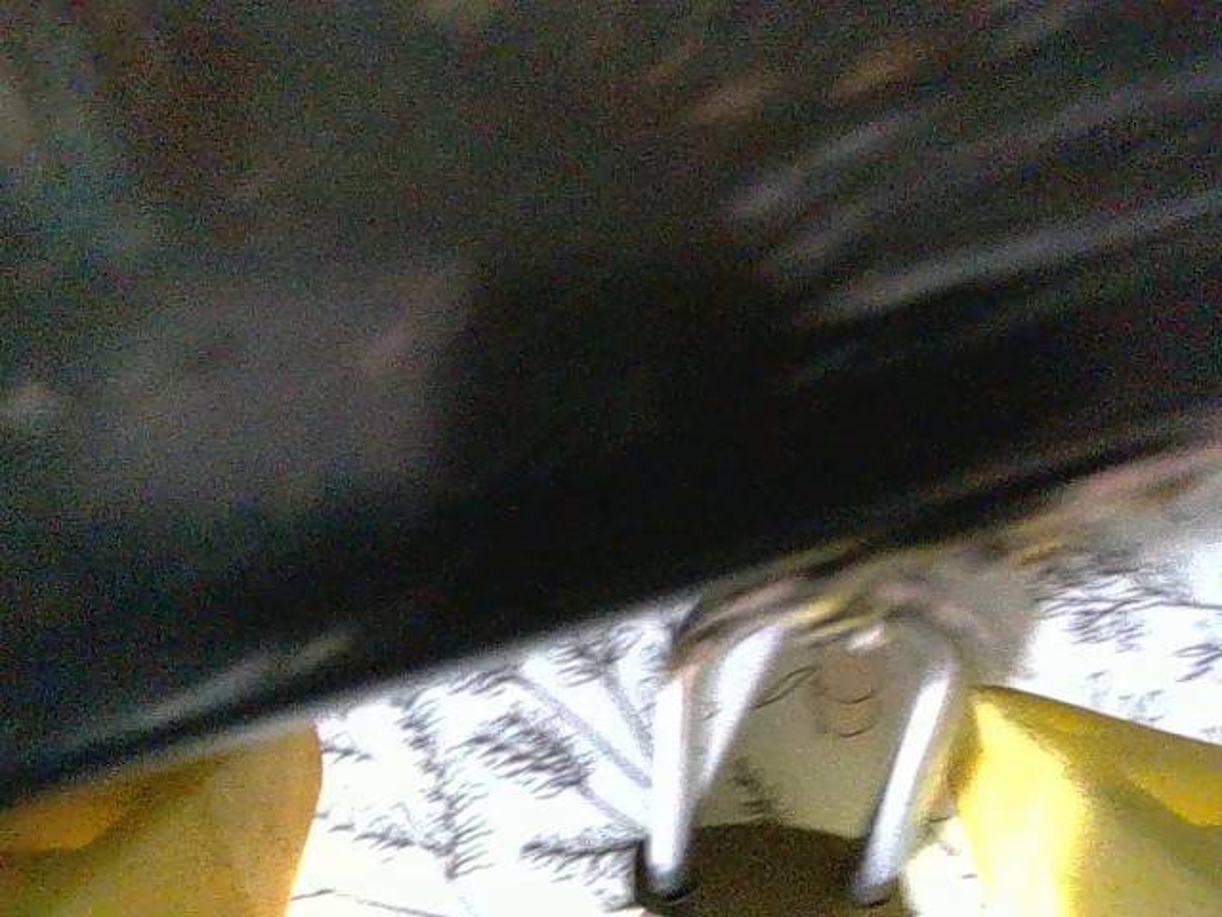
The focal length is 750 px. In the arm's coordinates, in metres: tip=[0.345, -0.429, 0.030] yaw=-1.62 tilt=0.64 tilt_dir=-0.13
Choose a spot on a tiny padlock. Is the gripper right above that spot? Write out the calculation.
Tiny padlock: pixel (764, 874)
Going straight down, the gripper lands at: (627, 719)
Gap right in the picture ≈ 0.018 m
Gap up in the picture ≈ -0.019 m
Picture right, in the arm's axes = (cos(yaw), sin(yaw)) = (cos(-1.62), sin(-1.62)) = (-0.049, -0.999)
Picture up, in the arm's axes = (-sin(yaw), cos(yaw)) = (0.999, -0.049)
Move = gap right · picture right + gap up · picture up = 0.018 · (-0.049, -0.999) + (-0.019) · (0.999, -0.049) = (-0.020, -0.017) m
New position = tip + move = (0.345, -0.429) + (-0.020, -0.017) = (0.325, -0.446) m
Length of the move = √((-0.020)² + (-0.017)²) = 0.026 m
Lined up (within 0.02 m)? 0.026 ≥ 0.02, so no
